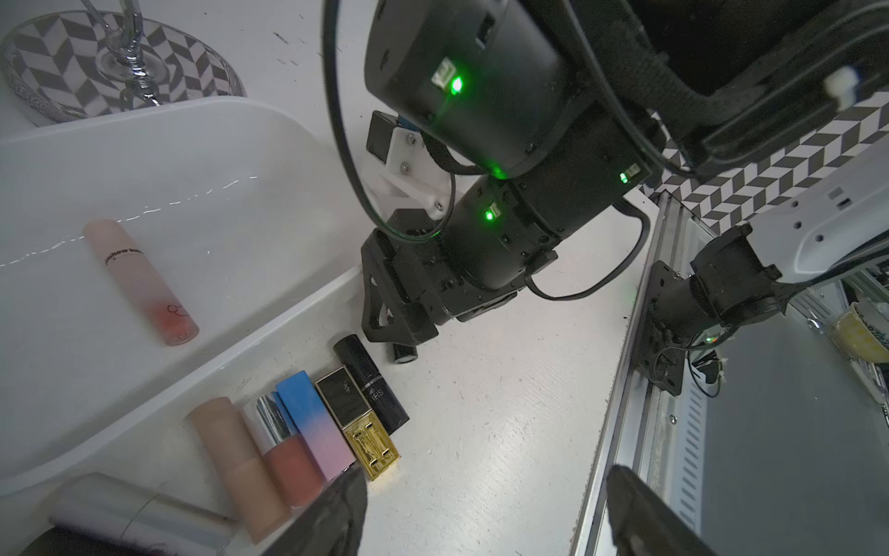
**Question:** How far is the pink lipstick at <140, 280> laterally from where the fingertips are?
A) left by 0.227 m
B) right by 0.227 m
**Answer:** A)

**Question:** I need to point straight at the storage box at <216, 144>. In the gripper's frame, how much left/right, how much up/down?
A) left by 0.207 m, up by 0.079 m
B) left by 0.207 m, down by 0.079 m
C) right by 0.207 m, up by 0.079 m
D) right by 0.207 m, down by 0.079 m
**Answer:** A)

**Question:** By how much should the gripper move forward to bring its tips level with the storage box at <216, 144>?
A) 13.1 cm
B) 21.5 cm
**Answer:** B)

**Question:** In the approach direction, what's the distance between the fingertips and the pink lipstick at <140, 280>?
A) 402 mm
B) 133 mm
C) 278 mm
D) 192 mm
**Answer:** B)

